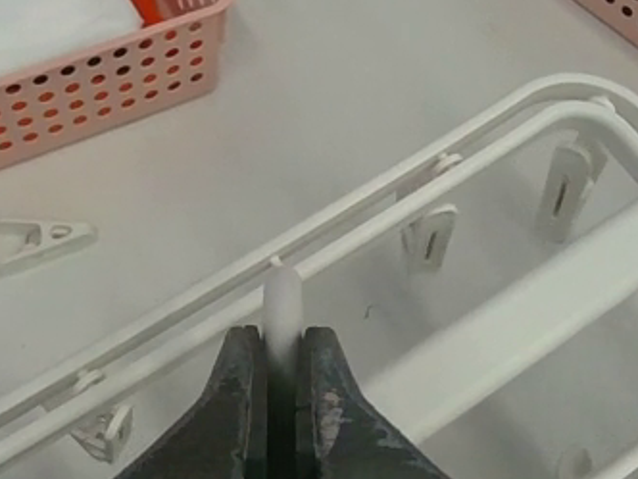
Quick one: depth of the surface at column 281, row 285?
The depth is 6.0 inches.
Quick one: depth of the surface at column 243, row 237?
The depth is 18.9 inches.
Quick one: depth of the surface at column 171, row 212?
The depth is 19.0 inches.
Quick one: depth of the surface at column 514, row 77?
The depth is 21.8 inches.
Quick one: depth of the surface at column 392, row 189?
The depth is 10.8 inches.
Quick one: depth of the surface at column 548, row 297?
The depth is 10.1 inches.
